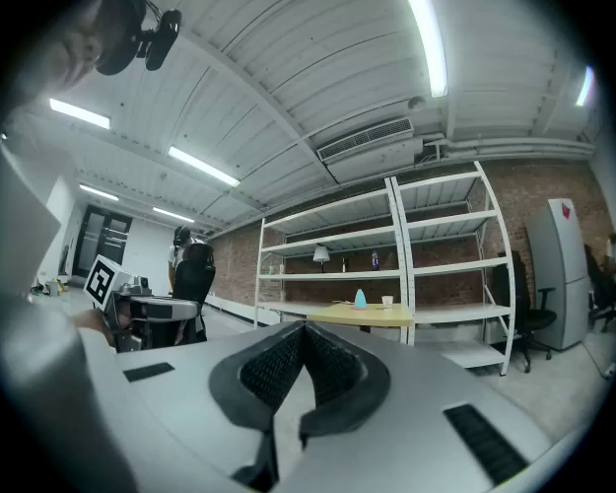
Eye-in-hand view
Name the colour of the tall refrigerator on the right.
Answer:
grey
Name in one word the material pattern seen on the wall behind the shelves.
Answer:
brick
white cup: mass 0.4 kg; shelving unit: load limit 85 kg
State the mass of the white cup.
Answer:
0.4 kg
Which is nearer to the camera, would you say: pixel (255,136) or pixel (262,226)? Reply in plain English.
Answer:
Looks like pixel (255,136).
How far into the scene is pixel (284,203), counting from the camera (m)? Reply in plain English.
Answer:
I'd estimate 3.10 m.
Let me know the depth of the container near (360,299). Use m. Reply in plain English.
Answer:
The camera is 0.97 m from the container near (360,299).
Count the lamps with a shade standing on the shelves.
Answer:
one
